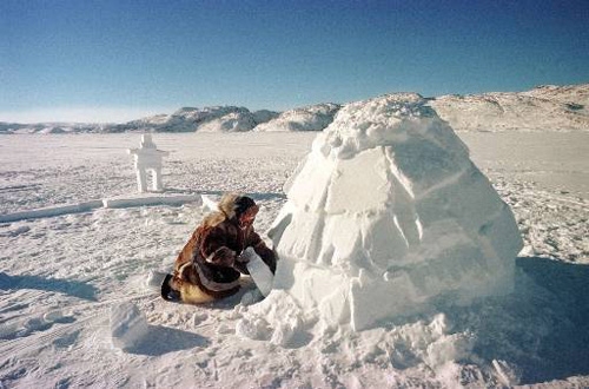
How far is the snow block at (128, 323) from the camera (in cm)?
331.4
